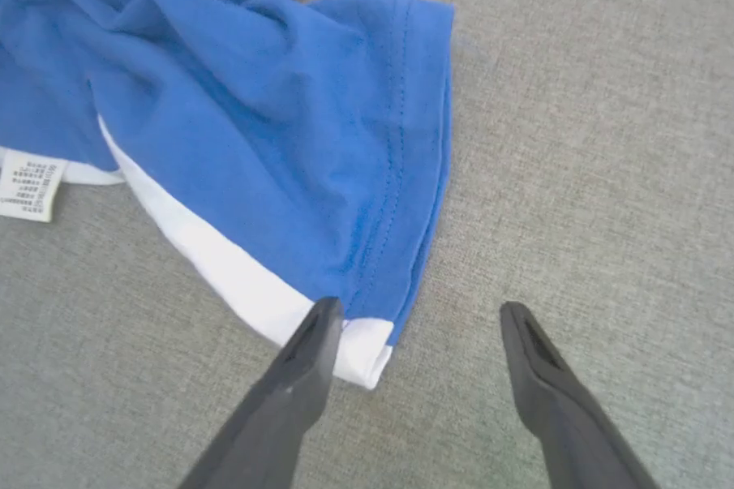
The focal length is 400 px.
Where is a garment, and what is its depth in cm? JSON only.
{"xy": [241, 99], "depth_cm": 12.7}
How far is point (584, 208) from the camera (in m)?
0.13
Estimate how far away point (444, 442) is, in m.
0.12
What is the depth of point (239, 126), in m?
0.13
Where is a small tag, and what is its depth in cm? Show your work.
Pixel: (32, 172)
Endpoints: (18, 217), (37, 156)
Size in the image = √((37 − 18)² + (217 − 156)²) = 64 px
Actual size ≈ 2.6 cm
Depth = focal length × actual size / size in the image = 400 × 2.6 / 64 = 16.2 cm
